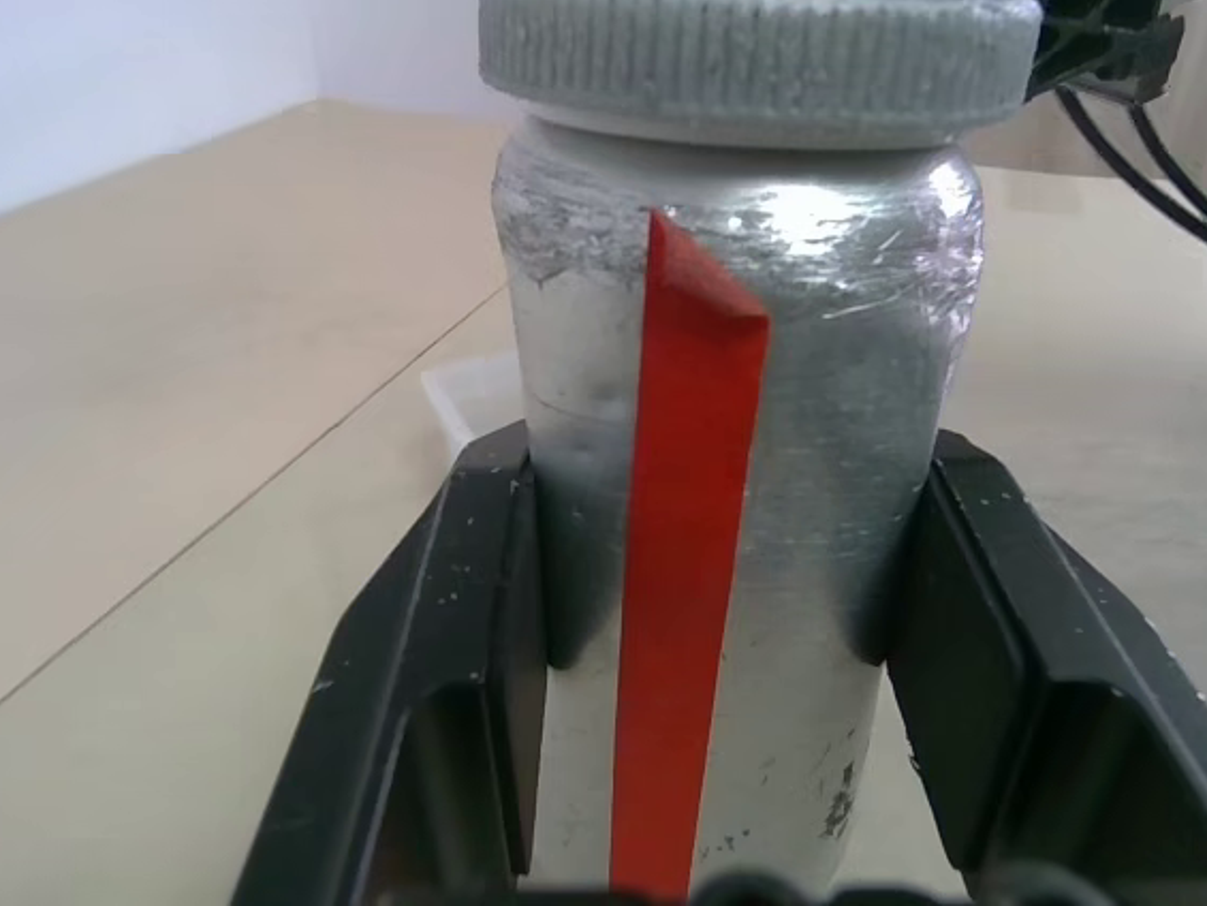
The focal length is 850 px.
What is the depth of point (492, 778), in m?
0.063
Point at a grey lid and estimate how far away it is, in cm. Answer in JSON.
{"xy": [761, 60], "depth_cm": 5.8}
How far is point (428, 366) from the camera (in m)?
0.377
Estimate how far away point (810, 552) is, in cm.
7.2
